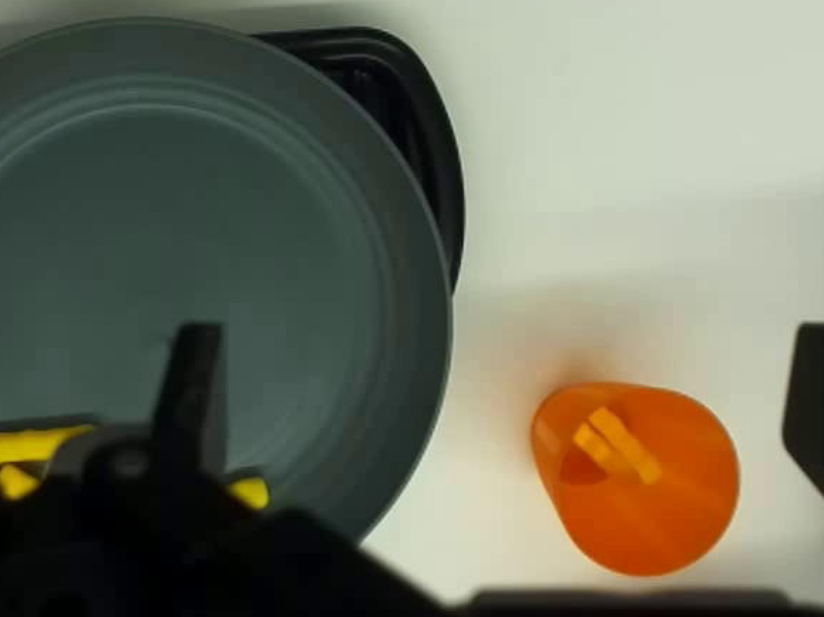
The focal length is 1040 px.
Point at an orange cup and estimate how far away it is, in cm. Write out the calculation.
Pixel: (629, 445)
Endpoints: (541, 479), (737, 479)
Apparent size = 737 − 541 = 196 px
True size ≈ 7.7 cm
Depth = focal length × true size / apparent size = 1040 × 7.7 / 196 = 40.9 cm
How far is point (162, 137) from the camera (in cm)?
45.9
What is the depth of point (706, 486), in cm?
41.5
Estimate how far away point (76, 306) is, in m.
0.461
